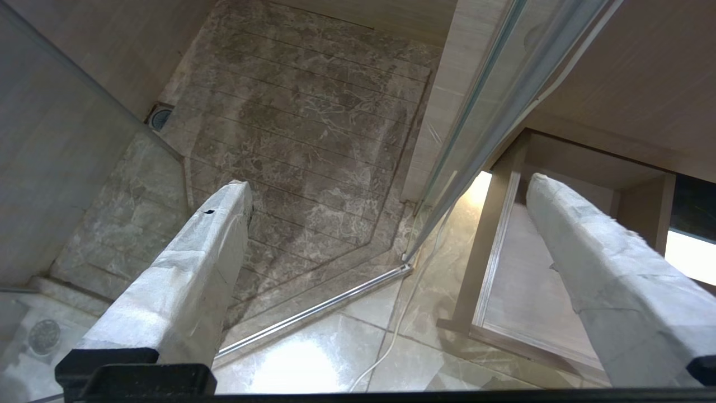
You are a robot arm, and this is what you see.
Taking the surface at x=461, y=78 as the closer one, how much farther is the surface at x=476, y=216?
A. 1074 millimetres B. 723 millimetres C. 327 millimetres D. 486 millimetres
D.
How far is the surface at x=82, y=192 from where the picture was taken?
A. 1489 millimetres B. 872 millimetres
B.
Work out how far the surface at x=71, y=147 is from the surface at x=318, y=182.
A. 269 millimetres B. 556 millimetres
B.
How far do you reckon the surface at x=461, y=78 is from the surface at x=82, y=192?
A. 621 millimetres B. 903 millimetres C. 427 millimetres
B.
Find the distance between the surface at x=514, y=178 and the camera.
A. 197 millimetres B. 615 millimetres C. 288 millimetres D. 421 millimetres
B.
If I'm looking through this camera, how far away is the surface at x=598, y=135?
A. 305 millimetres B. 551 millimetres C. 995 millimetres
B.
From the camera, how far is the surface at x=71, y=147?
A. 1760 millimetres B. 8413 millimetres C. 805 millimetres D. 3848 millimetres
C.
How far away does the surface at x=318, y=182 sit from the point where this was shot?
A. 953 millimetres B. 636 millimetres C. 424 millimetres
A.
